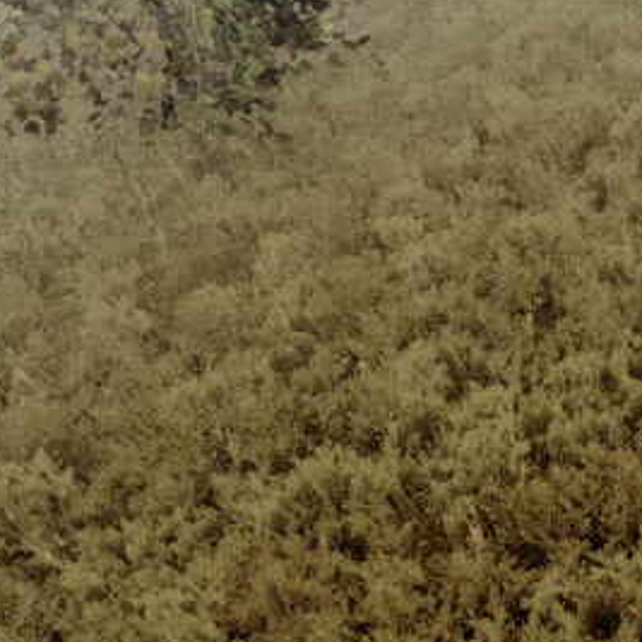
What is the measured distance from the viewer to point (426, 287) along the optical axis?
22.0ft

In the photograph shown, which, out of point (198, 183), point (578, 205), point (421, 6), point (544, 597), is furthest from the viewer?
point (421, 6)

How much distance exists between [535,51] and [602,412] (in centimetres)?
625

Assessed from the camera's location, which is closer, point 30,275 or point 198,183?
point 30,275

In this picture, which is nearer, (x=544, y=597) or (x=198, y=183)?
(x=544, y=597)

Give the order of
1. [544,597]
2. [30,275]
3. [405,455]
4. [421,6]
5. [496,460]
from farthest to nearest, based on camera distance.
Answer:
[421,6] > [30,275] > [405,455] > [496,460] > [544,597]

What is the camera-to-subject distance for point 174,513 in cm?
560

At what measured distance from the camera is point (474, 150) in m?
8.70

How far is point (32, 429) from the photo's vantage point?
6.06 metres

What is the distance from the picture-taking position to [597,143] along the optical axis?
783 centimetres

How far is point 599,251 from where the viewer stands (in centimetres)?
605

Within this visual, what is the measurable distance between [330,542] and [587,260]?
299 centimetres

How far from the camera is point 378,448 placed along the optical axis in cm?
567

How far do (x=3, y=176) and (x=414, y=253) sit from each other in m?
6.82

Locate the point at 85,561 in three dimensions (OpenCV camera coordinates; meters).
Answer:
(-1.45, 1.56, 5.36)

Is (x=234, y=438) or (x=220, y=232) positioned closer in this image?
(x=234, y=438)

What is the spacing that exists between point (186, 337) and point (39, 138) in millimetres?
5668

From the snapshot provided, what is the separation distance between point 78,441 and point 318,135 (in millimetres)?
4380

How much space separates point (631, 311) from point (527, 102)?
3612 millimetres

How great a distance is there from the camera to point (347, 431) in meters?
5.82

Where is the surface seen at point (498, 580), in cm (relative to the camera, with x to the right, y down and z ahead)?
(103, 149, 425)

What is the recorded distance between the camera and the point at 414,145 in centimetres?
901

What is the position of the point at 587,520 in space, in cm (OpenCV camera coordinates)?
(146, 109, 396)
